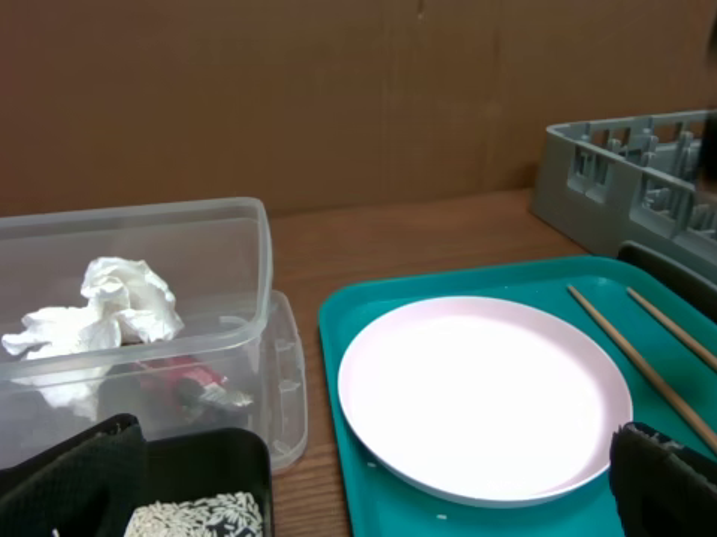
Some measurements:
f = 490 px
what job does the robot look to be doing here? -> It looks like clearing or sorting tableware and trash, though no action is clearly underway.
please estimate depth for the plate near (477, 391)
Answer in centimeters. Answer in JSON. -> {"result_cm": 32.8}
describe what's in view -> A pale plate and two thin sticks sit on a teal tray on a wooden surface, with a clear bin holding crumpled white paper, a black container with rice-like grains and a grey rack around it.
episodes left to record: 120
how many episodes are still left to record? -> There are 120 episodes left to record.
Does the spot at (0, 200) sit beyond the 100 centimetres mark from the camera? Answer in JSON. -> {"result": false}
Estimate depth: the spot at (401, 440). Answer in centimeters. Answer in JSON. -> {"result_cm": 29.5}
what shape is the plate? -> The plate is round.
